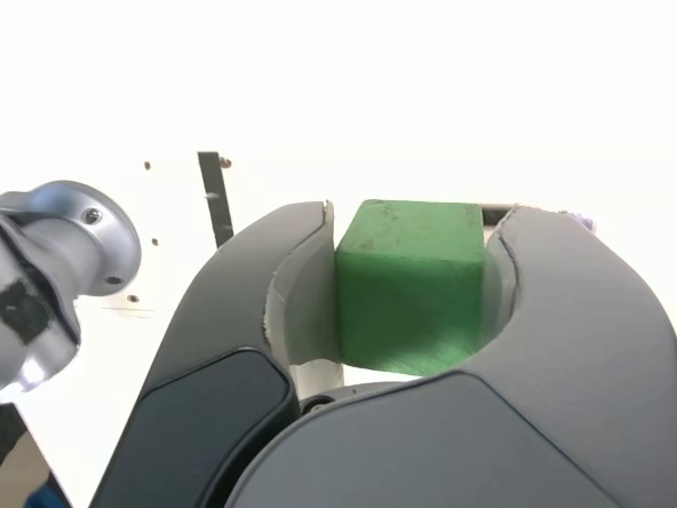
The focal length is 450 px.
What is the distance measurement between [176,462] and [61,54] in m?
0.342

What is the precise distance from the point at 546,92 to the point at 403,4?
10.5 cm

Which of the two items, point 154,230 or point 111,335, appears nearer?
point 154,230

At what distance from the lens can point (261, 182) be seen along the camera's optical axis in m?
0.334

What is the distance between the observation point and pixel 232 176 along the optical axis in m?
0.334

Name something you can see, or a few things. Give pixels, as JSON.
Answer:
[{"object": "green cube", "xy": [411, 285]}]

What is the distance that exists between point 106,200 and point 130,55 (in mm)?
116

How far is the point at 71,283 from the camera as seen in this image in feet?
1.067

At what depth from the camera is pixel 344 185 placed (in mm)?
326

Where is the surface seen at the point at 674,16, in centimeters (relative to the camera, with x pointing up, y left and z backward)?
(13.5, -19.1, -25.1)

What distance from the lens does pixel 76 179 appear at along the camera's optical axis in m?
0.352

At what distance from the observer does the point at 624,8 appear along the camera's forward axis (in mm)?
252

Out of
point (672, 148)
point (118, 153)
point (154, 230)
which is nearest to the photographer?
point (672, 148)

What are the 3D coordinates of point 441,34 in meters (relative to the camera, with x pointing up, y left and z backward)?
(0.134, -0.063, -0.270)

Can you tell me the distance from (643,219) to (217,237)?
316 mm

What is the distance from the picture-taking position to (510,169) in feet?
1.002

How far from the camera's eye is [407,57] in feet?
0.915

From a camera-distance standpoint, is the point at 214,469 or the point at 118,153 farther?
the point at 118,153
